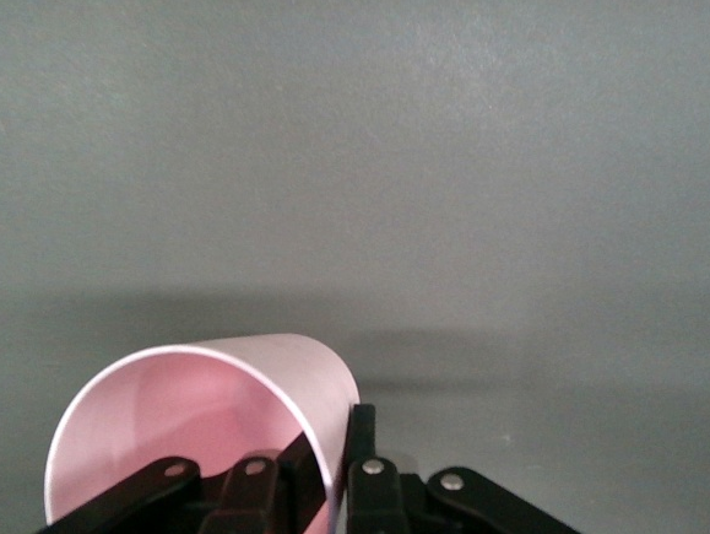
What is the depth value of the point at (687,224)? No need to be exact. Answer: The camera depth at the point at (687,224) is 0.25 m.
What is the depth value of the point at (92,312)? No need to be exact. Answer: The camera depth at the point at (92,312) is 0.25 m.
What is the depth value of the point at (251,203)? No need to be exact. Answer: The camera depth at the point at (251,203) is 0.24 m.
